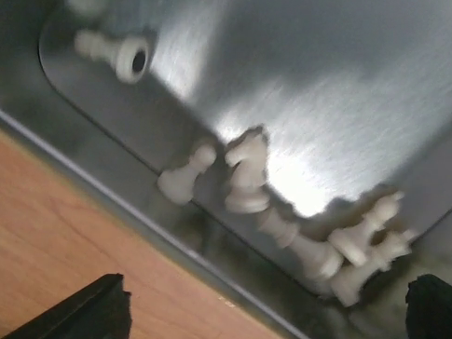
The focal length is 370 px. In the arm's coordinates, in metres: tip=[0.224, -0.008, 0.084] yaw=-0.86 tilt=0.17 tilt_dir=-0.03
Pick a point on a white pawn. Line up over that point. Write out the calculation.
White pawn: pixel (176, 183)
Where the gripper would land: (251, 201)
Error right in the image ≈ -0.031 m
Error up in the image ≈ 0.007 m
Image right, in the arm's axes = (cos(yaw), sin(yaw)) = (cos(-0.86), sin(-0.86)) = (0.652, -0.758)
Image up, in the arm's axes = (-sin(yaw), cos(yaw)) = (0.758, 0.652)
Move = error right * image right + error up * image up = -0.031 * (0.652, -0.758) + 0.007 * (0.758, 0.652) = (-0.015, 0.028) m
Goal = tip + move = (0.224, -0.008) + (-0.015, 0.028) = (0.209, 0.020) m
Length of the move = sqrt((-0.015)^2 + 0.028^2) = 0.032 m
Lined up to begin with (within 0.02 m)? 0.032 >= 0.02, so no
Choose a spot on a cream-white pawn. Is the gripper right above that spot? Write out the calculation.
Cream-white pawn: pixel (352, 240)
Where the gripper would land: (251, 201)
Error right in the image ≈ 0.047 m
Error up in the image ≈ -0.023 m
Image right, in the arm's axes = (cos(yaw), sin(yaw)) = (cos(-0.86), sin(-0.86)) = (0.652, -0.758)
Image up, in the arm's axes = (-sin(yaw), cos(yaw)) = (0.758, 0.652)
Move = error right * image right + error up * image up = 0.047 * (0.652, -0.758) + (-0.023) * (0.758, 0.652) = (0.013, -0.051) m
Goal = tip + move = (0.224, -0.008) + (0.013, -0.051) = (0.237, -0.059) m
Length of the move = sqrt(0.013^2 + (-0.051)^2) = 0.053 m
Lined up (within 0.02 m)? 0.053 >= 0.02, so no
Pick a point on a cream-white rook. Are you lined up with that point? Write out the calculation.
Cream-white rook: pixel (127, 54)
Where the gripper would land: (251, 201)
Error right in the image ≈ -0.044 m
Error up in the image ≈ 0.061 m
Image right, in the arm's axes = (cos(yaw), sin(yaw)) = (cos(-0.86), sin(-0.86)) = (0.652, -0.758)
Image up, in the arm's axes = (-sin(yaw), cos(yaw)) = (0.758, 0.652)
Move = error right * image right + error up * image up = -0.044 * (0.652, -0.758) + 0.061 * (0.758, 0.652) = (0.018, 0.073) m
Goal = tip + move = (0.224, -0.008) + (0.018, 0.073) = (0.242, 0.065) m
Length of the move = sqrt(0.018^2 + 0.073^2) = 0.075 m
Lined up (within 0.02 m)? 0.075 >= 0.02, so no
